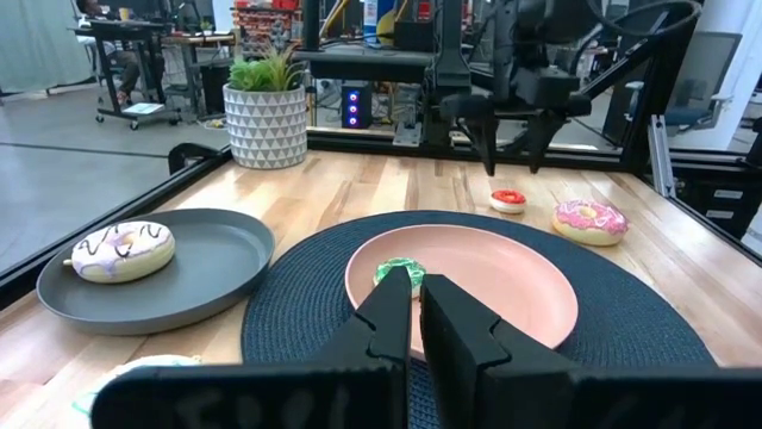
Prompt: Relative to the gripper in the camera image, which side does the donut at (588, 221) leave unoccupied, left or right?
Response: left

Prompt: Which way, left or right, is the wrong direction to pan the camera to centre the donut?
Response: left

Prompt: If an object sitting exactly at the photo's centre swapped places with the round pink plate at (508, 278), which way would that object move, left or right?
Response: right

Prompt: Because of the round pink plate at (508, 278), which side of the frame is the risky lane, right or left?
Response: right

